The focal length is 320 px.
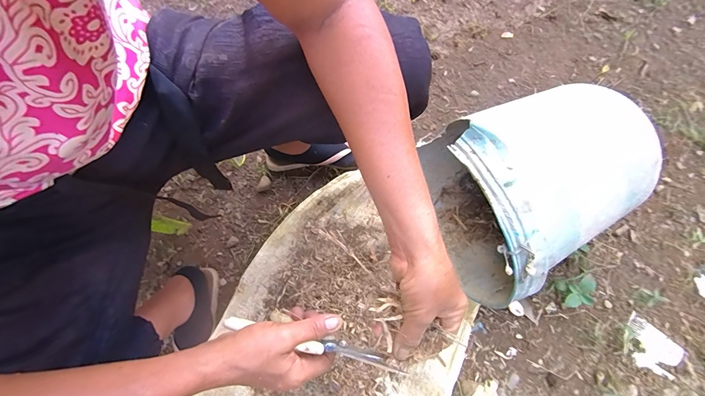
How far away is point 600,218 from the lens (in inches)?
18.35

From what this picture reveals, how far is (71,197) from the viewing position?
325 mm

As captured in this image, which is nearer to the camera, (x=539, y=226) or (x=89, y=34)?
(x=89, y=34)

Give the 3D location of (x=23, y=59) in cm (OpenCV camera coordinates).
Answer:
(-17.3, -7.3, 16.7)

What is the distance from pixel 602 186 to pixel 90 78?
1.918ft

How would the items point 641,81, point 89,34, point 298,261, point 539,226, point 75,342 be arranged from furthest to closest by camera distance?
point 641,81
point 298,261
point 539,226
point 75,342
point 89,34

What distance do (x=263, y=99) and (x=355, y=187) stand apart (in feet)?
1.17

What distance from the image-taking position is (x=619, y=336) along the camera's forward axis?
0.62 metres

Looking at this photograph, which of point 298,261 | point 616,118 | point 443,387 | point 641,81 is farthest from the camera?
point 641,81

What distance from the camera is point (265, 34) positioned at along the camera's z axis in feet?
1.03

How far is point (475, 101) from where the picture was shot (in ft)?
2.52

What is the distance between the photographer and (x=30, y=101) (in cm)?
19.1

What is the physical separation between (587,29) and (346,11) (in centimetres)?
88.6

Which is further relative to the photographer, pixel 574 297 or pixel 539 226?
pixel 574 297

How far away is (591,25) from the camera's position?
0.82m

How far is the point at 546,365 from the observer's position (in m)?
0.62

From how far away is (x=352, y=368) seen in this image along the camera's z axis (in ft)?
1.90

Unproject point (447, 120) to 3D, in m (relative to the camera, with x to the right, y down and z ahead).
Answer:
(0.232, -0.190, 0.771)

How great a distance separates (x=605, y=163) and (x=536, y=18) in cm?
56.7

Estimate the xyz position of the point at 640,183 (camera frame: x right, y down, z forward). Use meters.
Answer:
(0.432, -0.022, 0.477)

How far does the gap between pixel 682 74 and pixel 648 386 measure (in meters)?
0.74

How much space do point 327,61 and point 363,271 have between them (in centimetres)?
48.1

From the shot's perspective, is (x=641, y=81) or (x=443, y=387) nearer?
(x=443, y=387)
